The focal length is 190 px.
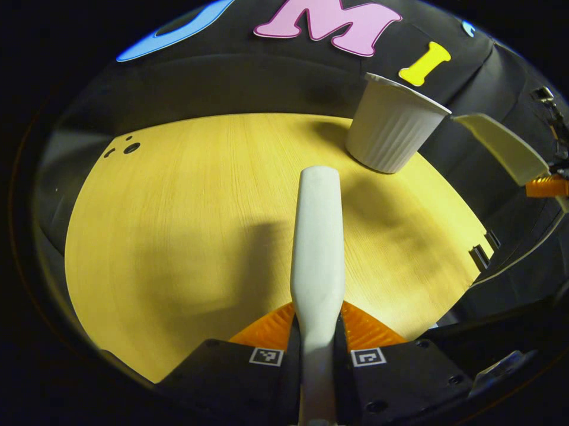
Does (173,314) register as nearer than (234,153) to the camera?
Yes

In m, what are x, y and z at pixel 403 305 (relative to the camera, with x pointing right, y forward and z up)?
(0.179, 0.218, -0.165)

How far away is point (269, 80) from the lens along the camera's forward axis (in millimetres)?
412

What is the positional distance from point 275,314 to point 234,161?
0.338 meters

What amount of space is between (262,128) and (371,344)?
0.547 metres

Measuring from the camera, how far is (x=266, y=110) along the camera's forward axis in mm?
537

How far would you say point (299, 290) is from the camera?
0.107 m

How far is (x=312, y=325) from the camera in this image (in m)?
0.094

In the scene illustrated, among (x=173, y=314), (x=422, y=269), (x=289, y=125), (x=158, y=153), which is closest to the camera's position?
(x=173, y=314)

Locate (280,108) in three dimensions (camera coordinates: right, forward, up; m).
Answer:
(-0.027, 0.539, 0.390)

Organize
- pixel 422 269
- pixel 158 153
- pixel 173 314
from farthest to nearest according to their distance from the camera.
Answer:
pixel 158 153, pixel 422 269, pixel 173 314

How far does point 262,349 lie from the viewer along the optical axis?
0.069 m

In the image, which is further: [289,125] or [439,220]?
[289,125]

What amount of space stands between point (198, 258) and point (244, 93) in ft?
1.674

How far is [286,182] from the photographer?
352 millimetres

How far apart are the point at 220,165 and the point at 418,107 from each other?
0.415 m

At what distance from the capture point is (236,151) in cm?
39.6

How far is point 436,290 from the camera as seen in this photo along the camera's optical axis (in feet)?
0.773

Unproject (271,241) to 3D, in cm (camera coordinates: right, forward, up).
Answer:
(-1.9, 26.9, -4.6)

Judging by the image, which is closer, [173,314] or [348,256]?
[173,314]

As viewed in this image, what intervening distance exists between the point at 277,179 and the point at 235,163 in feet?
0.328

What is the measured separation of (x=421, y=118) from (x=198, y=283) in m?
0.499

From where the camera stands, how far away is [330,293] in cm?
10.3
